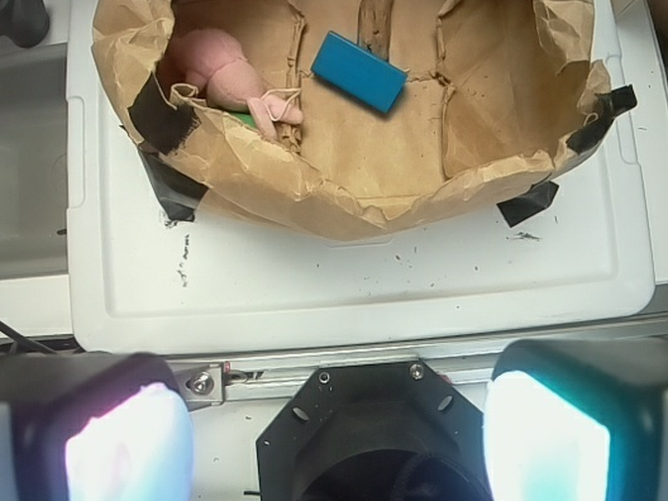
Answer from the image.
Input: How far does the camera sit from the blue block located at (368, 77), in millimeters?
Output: Roughly 278 mm.
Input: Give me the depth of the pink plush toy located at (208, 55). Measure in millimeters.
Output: Roughly 263 mm.
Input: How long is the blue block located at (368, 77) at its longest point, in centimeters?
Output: Roughly 6.0 cm.
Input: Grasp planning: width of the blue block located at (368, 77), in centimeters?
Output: Roughly 2.8 cm.
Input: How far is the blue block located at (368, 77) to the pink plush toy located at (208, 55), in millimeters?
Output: Roughly 106 mm.
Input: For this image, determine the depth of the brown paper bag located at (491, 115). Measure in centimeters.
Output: Roughly 29.0 cm.
